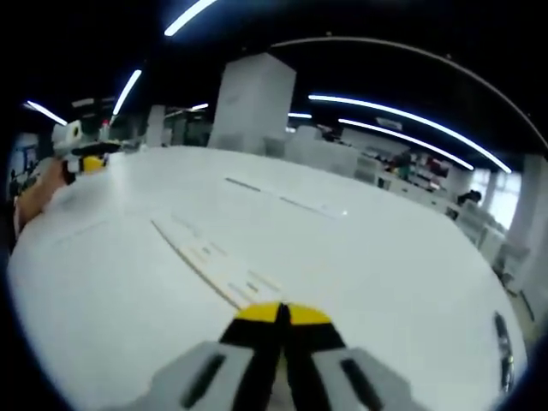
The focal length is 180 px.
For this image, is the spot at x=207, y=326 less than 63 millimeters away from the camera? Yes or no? no
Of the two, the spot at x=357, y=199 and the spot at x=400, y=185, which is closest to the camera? The nearer one is the spot at x=357, y=199.
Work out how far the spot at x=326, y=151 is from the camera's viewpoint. 957 millimeters or so.
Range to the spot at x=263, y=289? I'd say 124 millimeters.
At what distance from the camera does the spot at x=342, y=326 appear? It's 99 millimeters away.
